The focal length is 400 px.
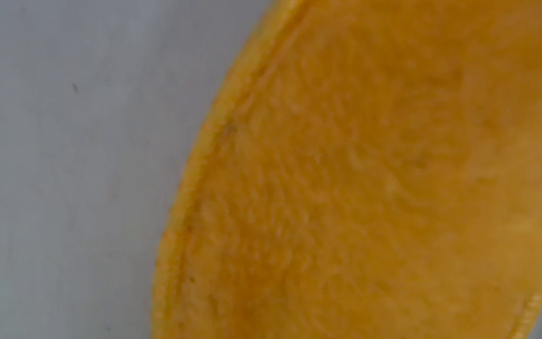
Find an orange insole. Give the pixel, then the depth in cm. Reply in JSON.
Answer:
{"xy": [402, 187], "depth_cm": 8.6}

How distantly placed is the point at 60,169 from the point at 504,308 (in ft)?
0.325

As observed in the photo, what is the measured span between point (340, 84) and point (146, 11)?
0.036 m

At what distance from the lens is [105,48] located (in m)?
0.071

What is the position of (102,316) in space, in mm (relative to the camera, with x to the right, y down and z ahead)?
(-36, 30, 79)

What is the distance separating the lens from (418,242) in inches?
3.47

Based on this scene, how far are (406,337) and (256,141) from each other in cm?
5.4

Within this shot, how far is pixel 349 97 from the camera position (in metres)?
0.080

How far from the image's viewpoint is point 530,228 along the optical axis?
0.094m

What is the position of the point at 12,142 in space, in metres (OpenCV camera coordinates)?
(-0.048, -0.005, 0.070)

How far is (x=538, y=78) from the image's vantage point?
8.8cm

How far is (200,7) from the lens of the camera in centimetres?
7.3

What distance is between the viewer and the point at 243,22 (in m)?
0.075

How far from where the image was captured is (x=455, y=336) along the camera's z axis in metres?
0.094

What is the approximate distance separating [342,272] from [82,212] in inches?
2.13
